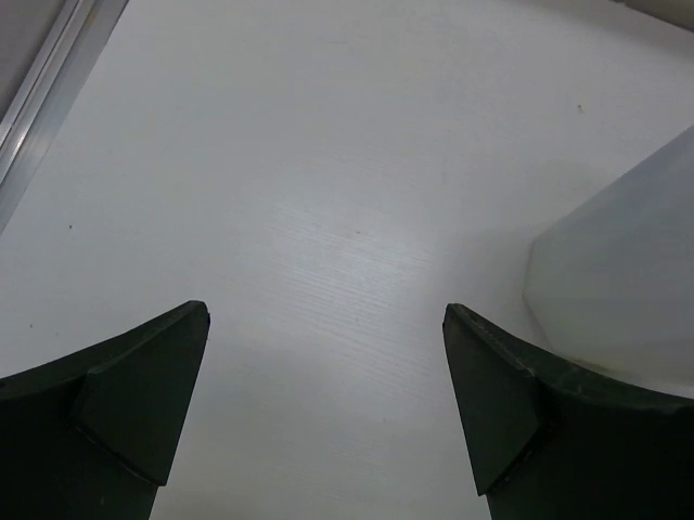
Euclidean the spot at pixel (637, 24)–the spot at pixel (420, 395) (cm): 51.6
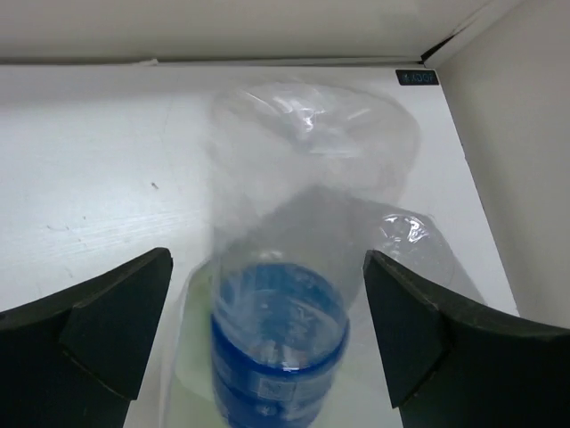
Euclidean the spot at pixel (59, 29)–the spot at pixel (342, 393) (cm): 56.2
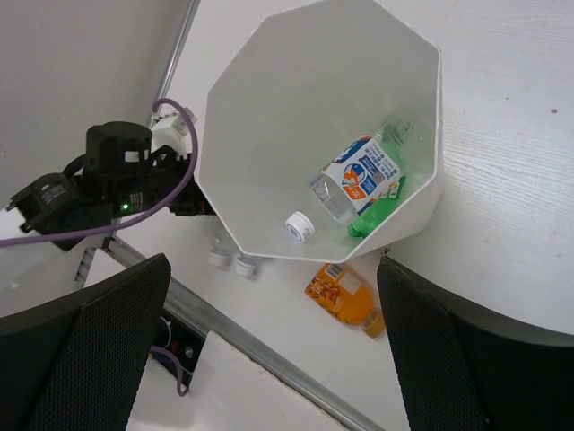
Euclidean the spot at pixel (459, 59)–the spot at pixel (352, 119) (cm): 19.3
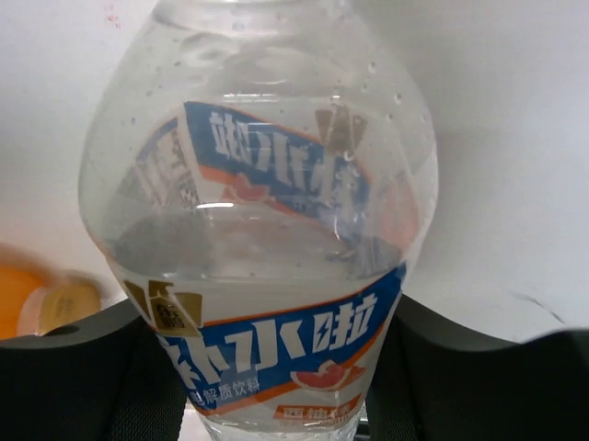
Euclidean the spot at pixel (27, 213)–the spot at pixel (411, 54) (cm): 17.8
